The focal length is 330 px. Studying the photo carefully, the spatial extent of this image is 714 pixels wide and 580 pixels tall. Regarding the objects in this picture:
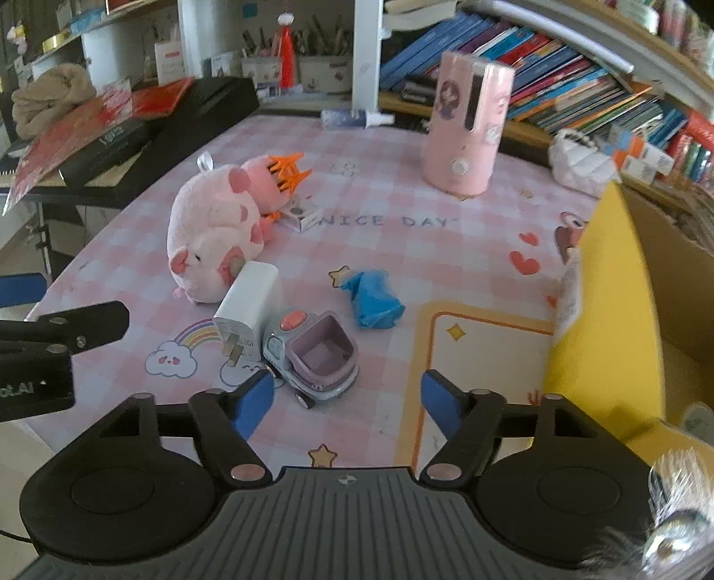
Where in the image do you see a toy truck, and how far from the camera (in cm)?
[313,357], 18.1 cm

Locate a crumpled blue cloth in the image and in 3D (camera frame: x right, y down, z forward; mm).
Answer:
[375, 299], at (21, 2, 221)

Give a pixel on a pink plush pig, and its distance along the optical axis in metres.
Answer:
(210, 241), 0.212 metres

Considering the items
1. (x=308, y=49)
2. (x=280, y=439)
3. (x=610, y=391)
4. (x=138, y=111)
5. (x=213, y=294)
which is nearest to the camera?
(x=610, y=391)

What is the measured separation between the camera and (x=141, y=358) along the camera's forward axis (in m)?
0.21

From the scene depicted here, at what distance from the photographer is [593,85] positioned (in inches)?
14.77

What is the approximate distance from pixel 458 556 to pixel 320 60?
2.471 ft

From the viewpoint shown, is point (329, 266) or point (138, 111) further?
point (138, 111)

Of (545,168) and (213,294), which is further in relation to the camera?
(545,168)

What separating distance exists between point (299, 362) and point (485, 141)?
11.72 inches

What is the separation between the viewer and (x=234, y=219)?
225 millimetres

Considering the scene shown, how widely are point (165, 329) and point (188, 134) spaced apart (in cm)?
33.9

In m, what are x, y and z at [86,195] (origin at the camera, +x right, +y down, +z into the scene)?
(-0.390, -0.153, 0.378)

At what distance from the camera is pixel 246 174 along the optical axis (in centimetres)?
23.5

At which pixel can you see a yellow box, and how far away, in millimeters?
(612,312), 136 millimeters

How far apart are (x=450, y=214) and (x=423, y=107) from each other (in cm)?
27.4

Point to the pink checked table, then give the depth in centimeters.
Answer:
(446,250), 29.3 centimeters

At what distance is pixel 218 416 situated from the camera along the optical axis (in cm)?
7.6

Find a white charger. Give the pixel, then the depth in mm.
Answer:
[246,308], 190 mm

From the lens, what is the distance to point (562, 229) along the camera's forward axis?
334 mm

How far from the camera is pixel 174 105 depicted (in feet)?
1.51

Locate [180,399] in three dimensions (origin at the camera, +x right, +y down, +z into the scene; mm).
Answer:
(-106, 67, 190)

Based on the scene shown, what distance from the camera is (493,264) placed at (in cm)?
28.3
